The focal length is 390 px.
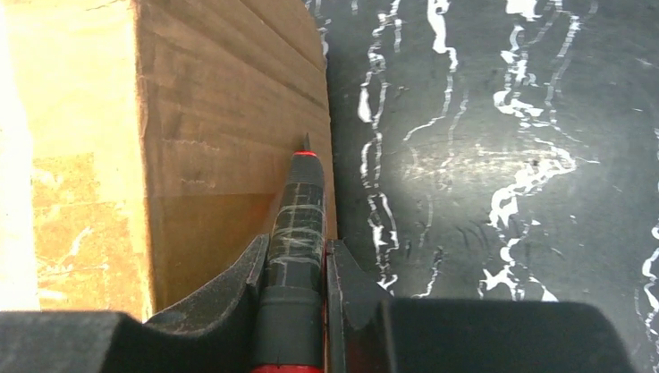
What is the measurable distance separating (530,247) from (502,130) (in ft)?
0.271

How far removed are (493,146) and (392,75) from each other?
9.2 centimetres

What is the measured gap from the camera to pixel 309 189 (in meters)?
0.146

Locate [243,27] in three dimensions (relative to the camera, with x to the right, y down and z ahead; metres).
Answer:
(-0.037, -0.068, 0.168)

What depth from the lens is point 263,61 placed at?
0.183 meters

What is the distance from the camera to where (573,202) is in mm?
256

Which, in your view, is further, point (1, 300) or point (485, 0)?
point (485, 0)

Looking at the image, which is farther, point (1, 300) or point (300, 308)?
point (1, 300)

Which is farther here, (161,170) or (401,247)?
(401,247)

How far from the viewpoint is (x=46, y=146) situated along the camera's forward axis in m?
0.117

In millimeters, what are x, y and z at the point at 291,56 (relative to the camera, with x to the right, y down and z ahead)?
(-21, -73, 220)

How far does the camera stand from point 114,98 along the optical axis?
111 mm

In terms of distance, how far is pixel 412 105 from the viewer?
0.969 feet

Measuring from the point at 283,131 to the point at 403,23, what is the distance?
16.1cm

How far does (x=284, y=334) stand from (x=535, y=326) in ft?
0.229

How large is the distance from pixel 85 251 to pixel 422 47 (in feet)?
0.858

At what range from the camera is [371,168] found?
0.999 ft

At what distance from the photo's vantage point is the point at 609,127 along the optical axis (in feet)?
0.825

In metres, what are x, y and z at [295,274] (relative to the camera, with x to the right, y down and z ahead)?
(-0.010, 0.024, 0.107)

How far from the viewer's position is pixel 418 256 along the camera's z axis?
28.9 centimetres

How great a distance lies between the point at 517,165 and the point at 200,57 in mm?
221

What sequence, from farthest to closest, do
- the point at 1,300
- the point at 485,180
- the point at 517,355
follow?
the point at 485,180, the point at 1,300, the point at 517,355

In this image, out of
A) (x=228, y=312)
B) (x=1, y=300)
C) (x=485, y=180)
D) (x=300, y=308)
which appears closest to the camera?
(x=228, y=312)
